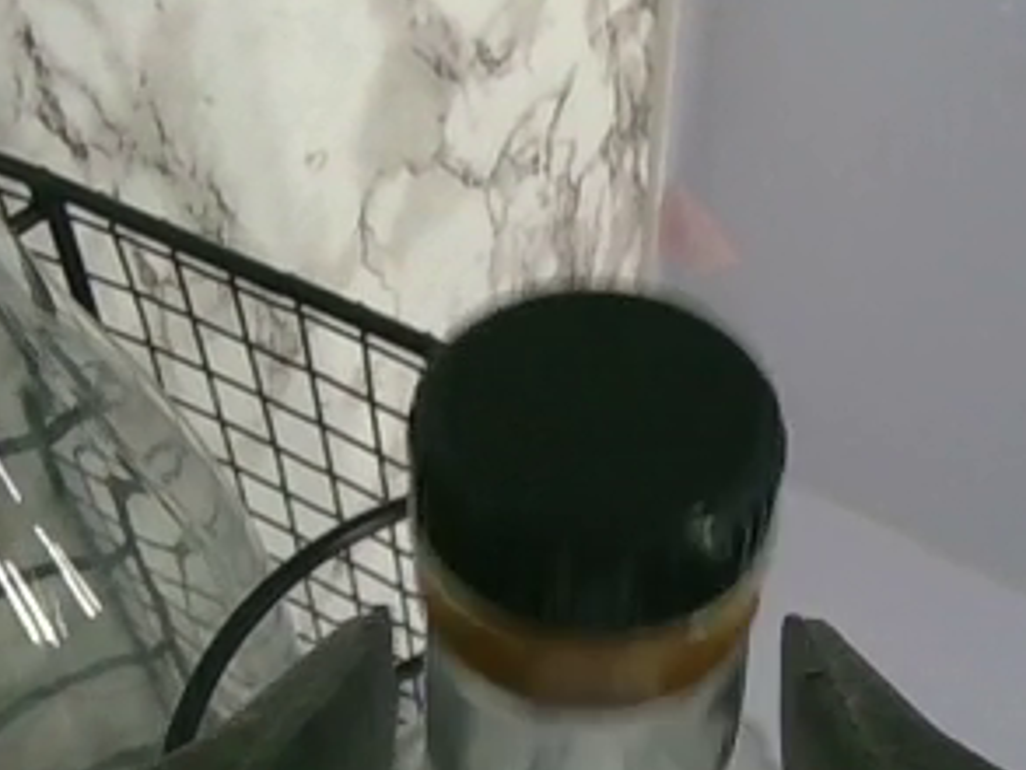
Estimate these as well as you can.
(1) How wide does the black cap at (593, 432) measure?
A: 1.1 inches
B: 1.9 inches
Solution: A
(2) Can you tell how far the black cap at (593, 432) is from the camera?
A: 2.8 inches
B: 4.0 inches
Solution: B
